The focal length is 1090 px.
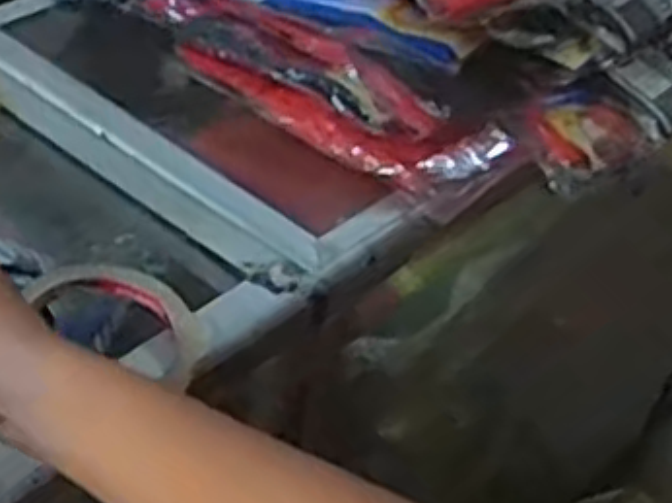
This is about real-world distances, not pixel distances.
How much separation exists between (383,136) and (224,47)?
13.2cm

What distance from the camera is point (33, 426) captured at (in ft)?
1.209

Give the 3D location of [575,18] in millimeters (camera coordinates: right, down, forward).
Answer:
(156, -154, 750)

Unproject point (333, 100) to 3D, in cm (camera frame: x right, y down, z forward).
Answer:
(-0.2, -9.5, 69.1)

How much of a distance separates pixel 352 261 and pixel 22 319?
295 mm

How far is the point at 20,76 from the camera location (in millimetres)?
727

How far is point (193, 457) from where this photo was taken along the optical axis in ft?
1.220

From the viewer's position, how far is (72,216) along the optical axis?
2.099ft

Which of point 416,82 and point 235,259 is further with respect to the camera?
point 416,82

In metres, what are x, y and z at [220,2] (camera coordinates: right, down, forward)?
(-0.081, -0.175, 0.762)

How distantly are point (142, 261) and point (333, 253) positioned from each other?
0.115 meters

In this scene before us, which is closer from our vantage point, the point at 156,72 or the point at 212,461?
the point at 212,461

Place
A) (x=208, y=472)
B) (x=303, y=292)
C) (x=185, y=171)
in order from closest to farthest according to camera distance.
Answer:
1. (x=208, y=472)
2. (x=303, y=292)
3. (x=185, y=171)

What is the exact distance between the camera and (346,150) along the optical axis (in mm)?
688

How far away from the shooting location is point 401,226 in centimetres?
65.3

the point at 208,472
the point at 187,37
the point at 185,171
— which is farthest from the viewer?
the point at 187,37

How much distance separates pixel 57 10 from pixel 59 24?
0.011 metres

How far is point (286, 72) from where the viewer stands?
2.318 feet

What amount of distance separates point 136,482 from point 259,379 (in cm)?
22.5

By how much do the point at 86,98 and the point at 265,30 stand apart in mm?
130

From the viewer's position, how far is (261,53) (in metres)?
0.719

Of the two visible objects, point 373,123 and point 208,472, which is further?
point 373,123

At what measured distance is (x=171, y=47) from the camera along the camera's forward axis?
745 millimetres
